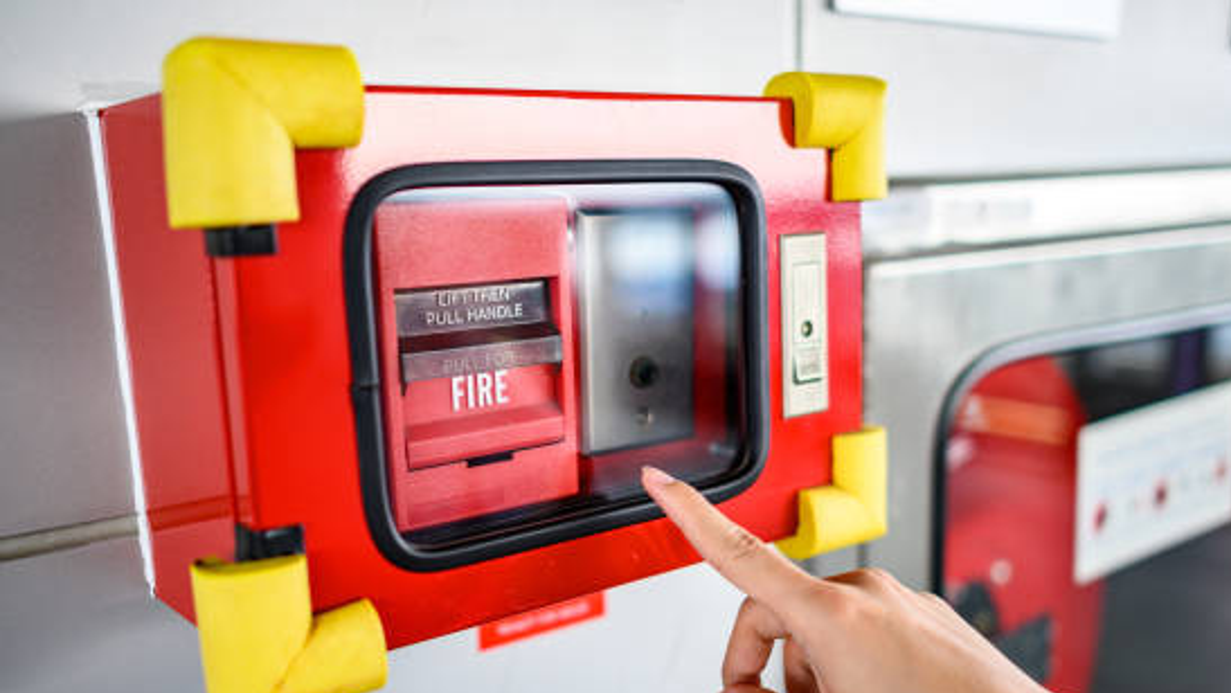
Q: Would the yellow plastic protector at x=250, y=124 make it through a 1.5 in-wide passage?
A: no
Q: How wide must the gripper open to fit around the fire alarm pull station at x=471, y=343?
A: about 10.6 in
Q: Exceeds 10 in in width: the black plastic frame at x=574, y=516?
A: no
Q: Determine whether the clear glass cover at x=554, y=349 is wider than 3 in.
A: yes
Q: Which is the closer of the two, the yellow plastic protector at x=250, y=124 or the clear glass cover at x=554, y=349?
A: the yellow plastic protector
